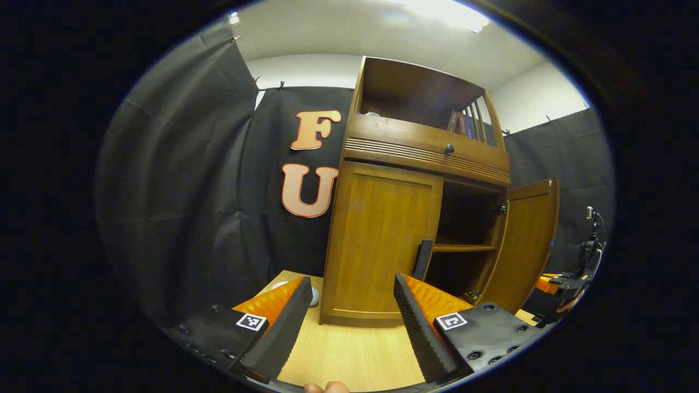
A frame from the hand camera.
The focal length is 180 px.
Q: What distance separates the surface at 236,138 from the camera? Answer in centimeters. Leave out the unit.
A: 80.4
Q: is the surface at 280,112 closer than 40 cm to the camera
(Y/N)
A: N
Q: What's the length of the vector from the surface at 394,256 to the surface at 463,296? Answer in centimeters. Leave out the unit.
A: 46.4
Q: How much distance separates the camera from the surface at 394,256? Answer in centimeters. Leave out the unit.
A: 43.5
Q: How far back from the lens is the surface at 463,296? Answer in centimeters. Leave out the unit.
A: 50.6
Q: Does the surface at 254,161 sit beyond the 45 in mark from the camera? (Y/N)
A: N
